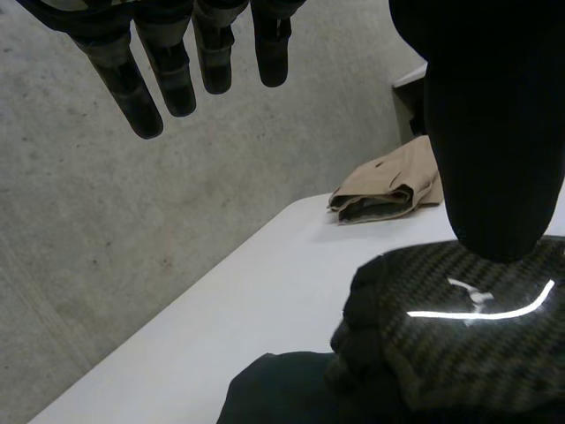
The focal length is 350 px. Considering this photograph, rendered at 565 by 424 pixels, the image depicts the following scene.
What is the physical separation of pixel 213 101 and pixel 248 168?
7.36 inches

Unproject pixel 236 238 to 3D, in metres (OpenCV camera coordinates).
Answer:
(-0.116, 0.059, 0.851)

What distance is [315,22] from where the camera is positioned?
1.235 m

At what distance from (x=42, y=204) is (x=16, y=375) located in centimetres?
26.2

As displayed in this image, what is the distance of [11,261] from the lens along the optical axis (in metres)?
0.524

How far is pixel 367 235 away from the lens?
59.0 cm

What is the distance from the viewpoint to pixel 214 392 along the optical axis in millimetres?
391

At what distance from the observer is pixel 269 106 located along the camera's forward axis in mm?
1001

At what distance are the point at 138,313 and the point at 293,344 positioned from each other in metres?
0.377

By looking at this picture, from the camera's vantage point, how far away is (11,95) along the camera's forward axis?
0.548 meters

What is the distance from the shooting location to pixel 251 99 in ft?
3.113

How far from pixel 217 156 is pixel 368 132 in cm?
80.5

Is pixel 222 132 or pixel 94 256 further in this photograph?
pixel 222 132

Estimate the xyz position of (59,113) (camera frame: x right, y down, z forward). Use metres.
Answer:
(-0.389, -0.176, 0.596)

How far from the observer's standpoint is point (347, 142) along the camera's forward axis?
1.293 m

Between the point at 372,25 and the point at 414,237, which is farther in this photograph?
the point at 372,25

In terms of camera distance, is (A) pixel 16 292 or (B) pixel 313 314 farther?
(A) pixel 16 292
